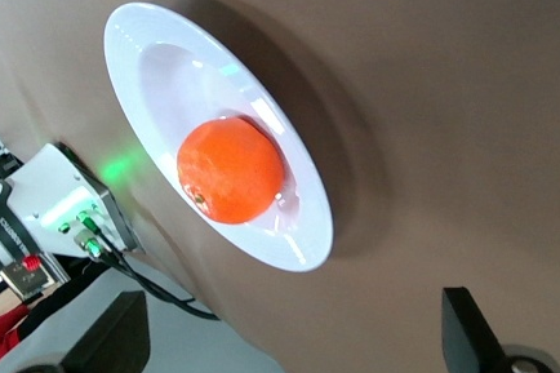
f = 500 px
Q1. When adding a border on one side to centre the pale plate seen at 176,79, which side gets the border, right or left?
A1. left

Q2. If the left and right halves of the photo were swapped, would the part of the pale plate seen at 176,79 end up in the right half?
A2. yes

